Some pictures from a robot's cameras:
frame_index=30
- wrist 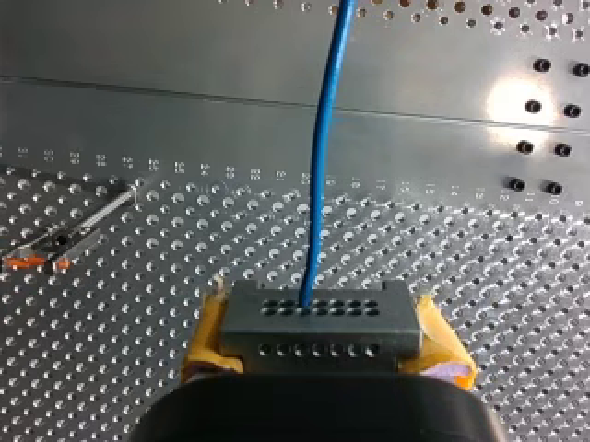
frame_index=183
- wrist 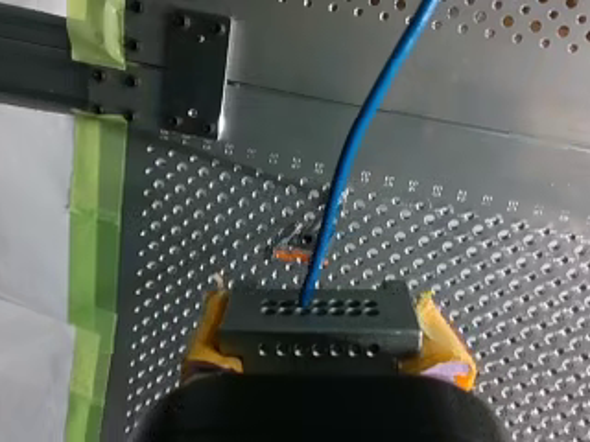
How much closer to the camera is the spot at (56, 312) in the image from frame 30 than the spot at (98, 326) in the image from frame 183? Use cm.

8.2 cm

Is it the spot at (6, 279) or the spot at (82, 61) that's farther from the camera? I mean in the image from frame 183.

the spot at (6, 279)

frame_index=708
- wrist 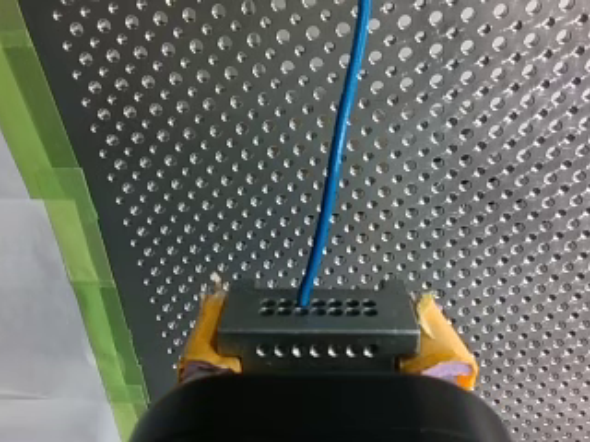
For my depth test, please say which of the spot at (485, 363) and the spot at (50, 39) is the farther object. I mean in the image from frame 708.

the spot at (485, 363)

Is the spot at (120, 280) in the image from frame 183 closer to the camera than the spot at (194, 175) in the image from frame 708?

no

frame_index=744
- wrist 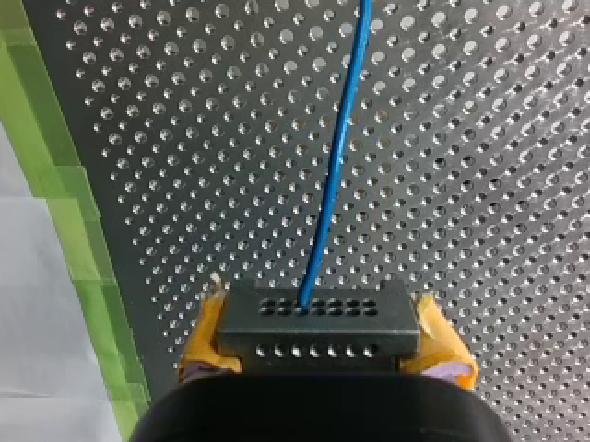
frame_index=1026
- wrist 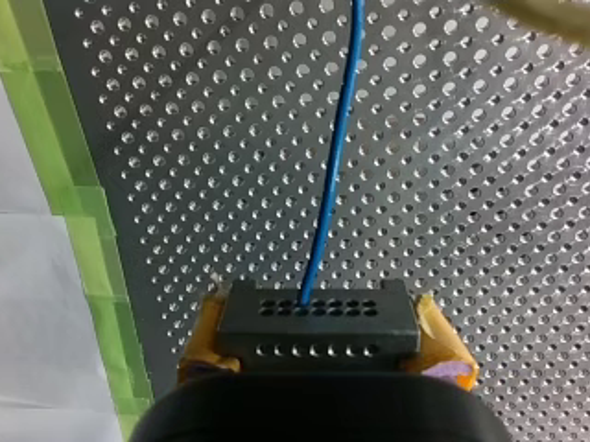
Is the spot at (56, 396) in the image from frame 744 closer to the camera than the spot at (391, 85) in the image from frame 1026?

no

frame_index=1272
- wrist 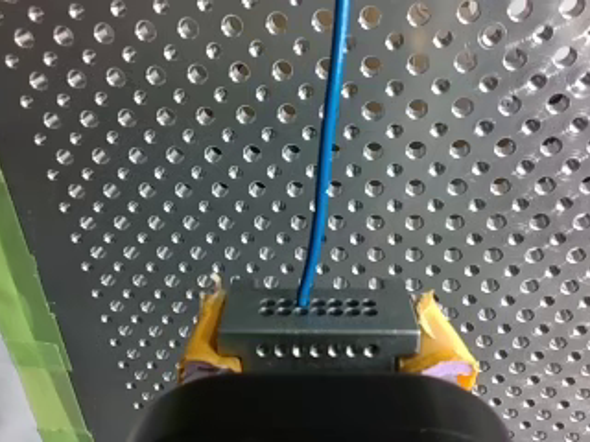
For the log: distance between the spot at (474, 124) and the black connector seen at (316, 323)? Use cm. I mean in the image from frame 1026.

31.4 cm

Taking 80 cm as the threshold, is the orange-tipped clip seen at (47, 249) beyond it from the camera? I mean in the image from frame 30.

no

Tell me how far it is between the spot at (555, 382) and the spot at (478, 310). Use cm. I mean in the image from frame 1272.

7.2 cm

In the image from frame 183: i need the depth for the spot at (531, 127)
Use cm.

42.3 cm

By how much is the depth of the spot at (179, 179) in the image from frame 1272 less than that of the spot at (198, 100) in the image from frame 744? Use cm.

11.2 cm

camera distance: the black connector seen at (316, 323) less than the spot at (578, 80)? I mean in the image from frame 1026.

yes

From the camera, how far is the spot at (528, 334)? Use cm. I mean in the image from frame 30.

47.3 cm

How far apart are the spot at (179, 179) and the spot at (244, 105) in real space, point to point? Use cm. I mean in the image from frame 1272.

5.6 cm

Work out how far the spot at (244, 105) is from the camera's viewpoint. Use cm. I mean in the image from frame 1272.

26.5 cm

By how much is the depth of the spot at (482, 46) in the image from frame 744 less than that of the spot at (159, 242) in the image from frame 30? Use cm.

9.3 cm

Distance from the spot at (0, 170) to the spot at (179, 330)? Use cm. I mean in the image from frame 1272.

13.6 cm

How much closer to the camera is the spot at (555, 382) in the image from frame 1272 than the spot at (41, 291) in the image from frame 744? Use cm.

19.1 cm

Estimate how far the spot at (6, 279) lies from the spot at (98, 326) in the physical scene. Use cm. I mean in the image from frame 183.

10.7 cm

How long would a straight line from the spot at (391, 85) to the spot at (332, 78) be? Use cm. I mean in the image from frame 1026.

4.1 cm

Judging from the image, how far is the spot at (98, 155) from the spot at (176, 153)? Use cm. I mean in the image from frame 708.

6.1 cm

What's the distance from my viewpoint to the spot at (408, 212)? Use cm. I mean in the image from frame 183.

46.4 cm

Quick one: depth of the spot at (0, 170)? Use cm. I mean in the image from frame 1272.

30.6 cm

